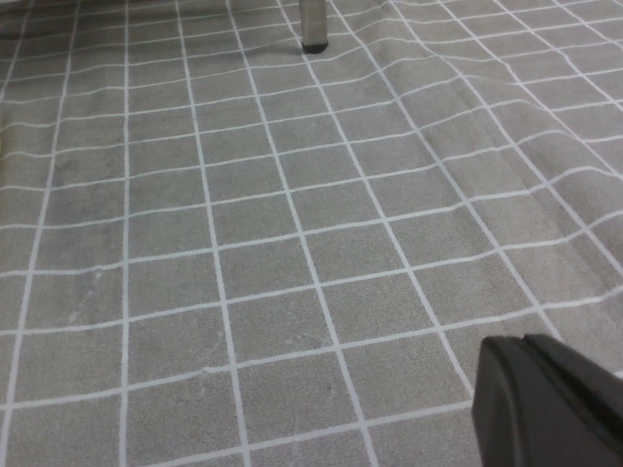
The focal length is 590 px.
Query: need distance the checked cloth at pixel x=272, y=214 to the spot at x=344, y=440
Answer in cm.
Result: I'd say 14.6 cm.
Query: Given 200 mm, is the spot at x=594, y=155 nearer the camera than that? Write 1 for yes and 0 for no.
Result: 0
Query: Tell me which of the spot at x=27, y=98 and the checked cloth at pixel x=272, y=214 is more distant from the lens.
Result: The more distant is the spot at x=27, y=98.
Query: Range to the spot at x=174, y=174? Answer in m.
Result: 0.374 m, roughly.
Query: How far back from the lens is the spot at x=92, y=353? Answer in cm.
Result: About 27.0 cm from the camera.
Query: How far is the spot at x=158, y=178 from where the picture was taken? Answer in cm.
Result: The spot at x=158, y=178 sits about 37.1 cm away.
